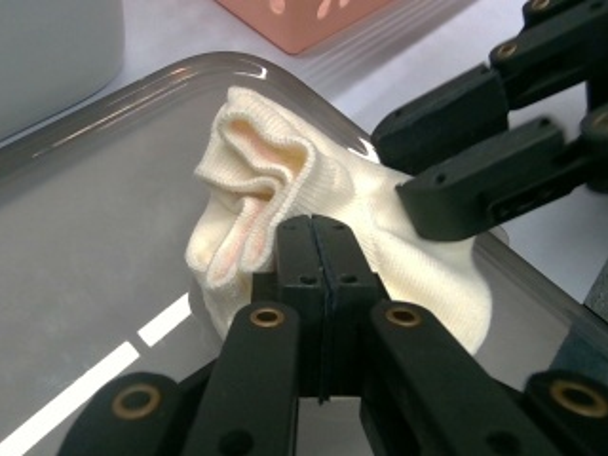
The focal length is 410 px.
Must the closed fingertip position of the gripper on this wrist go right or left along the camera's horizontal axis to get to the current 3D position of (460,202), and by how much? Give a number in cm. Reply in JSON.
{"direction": "right", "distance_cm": 3.8}

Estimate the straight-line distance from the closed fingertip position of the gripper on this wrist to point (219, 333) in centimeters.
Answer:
3.5

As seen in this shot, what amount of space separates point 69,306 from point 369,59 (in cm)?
16.7

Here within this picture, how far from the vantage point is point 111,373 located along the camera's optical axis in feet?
0.35

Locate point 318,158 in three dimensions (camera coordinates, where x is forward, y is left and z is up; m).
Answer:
(0.107, -0.003, 0.018)

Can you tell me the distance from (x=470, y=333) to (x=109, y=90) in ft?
0.50

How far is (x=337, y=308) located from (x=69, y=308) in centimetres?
8.7

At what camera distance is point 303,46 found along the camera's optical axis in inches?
7.33

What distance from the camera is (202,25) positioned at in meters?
0.19

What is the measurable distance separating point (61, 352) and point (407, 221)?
3.95 inches

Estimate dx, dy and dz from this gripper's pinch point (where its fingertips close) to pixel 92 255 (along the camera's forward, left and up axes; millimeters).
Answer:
(8, 65, -2)

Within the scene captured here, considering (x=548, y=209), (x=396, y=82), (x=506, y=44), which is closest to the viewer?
(x=506, y=44)

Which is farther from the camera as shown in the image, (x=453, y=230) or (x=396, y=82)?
(x=396, y=82)

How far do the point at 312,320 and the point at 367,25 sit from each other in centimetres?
19.0

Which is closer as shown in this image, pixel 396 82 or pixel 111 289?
pixel 111 289

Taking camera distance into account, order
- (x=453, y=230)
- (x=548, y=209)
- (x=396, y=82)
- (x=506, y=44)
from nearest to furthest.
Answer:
(x=453, y=230) → (x=506, y=44) → (x=548, y=209) → (x=396, y=82)

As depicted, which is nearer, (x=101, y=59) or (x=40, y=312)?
(x=40, y=312)

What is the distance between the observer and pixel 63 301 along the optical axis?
0.11 m

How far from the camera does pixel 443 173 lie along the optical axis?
0.10 meters

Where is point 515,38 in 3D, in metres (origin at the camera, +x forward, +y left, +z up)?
(0.128, -0.063, 0.057)

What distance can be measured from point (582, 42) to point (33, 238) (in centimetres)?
16.9

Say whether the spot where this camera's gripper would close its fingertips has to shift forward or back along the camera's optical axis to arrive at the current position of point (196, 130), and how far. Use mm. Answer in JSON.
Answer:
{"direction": "forward", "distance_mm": 41}

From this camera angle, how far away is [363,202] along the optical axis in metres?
0.11

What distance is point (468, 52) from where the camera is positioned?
219mm

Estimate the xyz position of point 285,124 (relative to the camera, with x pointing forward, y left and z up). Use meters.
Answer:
(0.106, 0.005, 0.027)

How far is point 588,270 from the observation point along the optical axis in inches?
6.27

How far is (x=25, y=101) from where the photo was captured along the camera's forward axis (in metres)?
0.13
